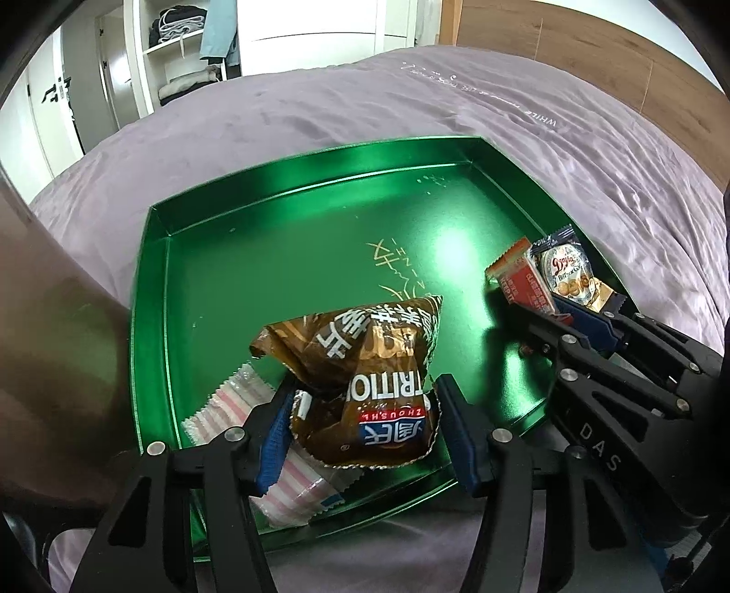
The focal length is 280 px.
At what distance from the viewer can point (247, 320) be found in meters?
0.144

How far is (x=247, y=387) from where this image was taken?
10.9cm

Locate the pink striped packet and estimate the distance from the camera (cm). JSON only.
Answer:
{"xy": [228, 406], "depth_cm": 10.2}

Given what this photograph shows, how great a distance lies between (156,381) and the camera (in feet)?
0.367

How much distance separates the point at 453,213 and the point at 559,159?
23.8 centimetres

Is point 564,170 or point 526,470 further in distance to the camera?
point 564,170

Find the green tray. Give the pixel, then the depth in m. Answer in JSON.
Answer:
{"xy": [274, 256], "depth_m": 0.169}

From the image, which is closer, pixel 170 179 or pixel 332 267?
pixel 332 267

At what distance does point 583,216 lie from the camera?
0.189 meters

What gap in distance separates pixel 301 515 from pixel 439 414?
6.8 centimetres

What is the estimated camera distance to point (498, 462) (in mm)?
63

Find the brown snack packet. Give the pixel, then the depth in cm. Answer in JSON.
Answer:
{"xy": [365, 347], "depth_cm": 8.9}

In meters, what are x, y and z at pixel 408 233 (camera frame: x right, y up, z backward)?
(0.029, 0.050, -0.183)

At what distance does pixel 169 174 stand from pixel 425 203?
25.9 centimetres

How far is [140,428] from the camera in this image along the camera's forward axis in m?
0.082

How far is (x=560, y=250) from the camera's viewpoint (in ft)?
0.492

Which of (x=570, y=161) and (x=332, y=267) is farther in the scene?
(x=570, y=161)

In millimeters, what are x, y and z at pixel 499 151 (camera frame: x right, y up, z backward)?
(123, 143, -207)

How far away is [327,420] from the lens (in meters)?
0.090

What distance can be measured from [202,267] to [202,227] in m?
0.041
